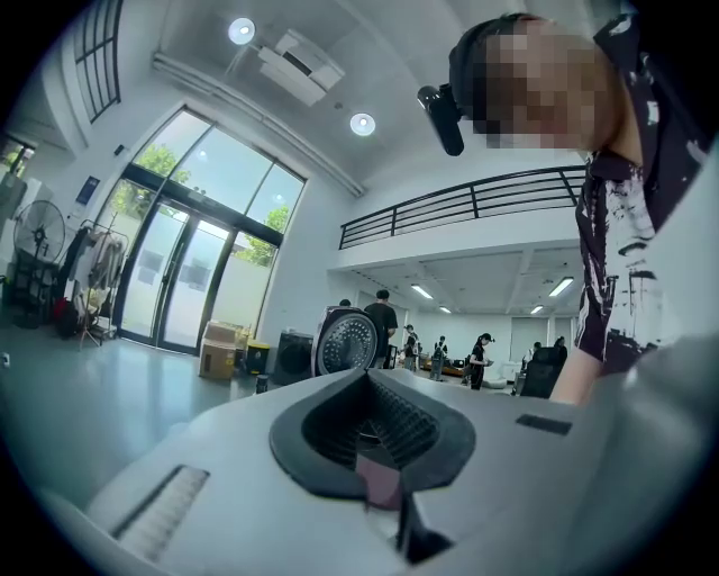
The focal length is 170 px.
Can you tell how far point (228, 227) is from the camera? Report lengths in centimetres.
266.5

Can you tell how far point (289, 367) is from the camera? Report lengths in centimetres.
243.8

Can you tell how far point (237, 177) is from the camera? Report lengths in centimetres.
269.7

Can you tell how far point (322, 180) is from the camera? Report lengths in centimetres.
403.3

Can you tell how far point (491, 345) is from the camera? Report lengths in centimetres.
494.7

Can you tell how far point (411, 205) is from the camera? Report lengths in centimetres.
315.4

